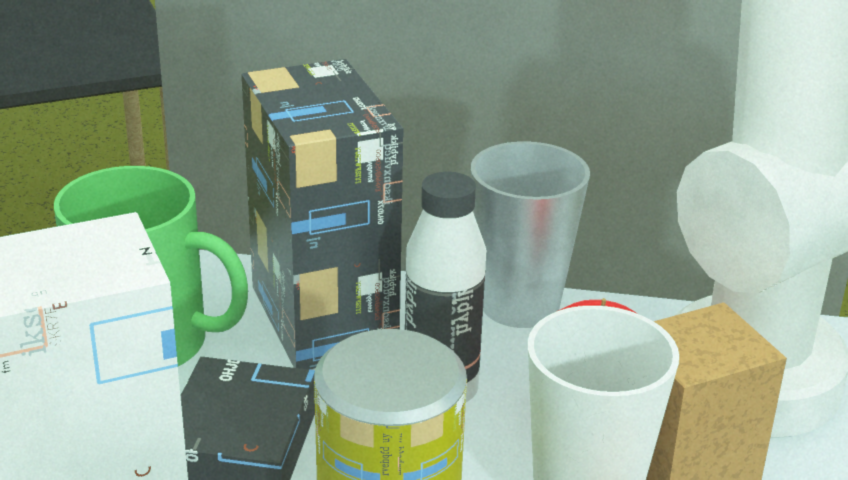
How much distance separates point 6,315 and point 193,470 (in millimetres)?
224

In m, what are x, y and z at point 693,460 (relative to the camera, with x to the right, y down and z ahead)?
(0.142, 0.116, 0.710)

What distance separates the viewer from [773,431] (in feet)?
2.551

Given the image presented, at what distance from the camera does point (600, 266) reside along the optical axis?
113.1 cm

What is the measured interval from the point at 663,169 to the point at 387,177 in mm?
365

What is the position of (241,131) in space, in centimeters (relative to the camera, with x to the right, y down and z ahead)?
(-15.1, -9.0, 111.6)

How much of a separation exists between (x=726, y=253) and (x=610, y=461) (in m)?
0.152

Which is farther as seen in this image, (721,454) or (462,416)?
(721,454)

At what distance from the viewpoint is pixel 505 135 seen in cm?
108.1

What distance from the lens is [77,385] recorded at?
0.560 m

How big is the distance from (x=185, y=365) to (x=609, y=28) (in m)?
0.418

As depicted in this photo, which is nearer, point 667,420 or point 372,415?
point 372,415

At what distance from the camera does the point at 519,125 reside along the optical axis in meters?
1.074

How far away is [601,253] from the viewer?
1.124m

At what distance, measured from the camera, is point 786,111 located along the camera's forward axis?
0.703 metres

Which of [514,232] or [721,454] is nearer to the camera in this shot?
[721,454]

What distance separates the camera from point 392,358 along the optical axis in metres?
0.660
